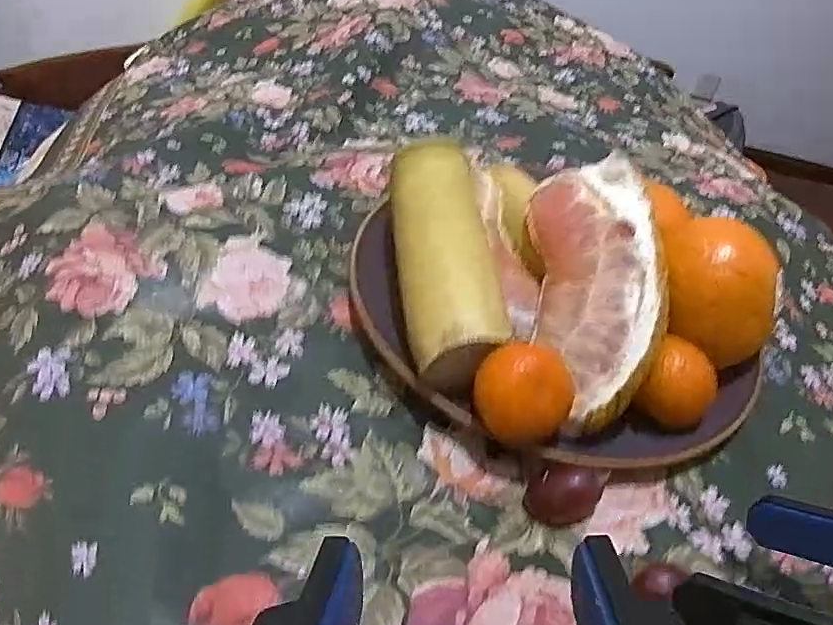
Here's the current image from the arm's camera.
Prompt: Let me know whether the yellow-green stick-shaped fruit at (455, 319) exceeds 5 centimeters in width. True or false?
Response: false

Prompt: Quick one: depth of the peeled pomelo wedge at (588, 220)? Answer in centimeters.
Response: 23.4 centimeters

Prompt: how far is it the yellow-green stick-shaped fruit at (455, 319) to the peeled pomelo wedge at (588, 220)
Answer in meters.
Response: 0.073 meters

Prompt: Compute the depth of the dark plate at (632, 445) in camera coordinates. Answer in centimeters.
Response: 22.6 centimeters

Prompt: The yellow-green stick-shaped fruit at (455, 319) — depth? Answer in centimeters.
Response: 20.6 centimeters

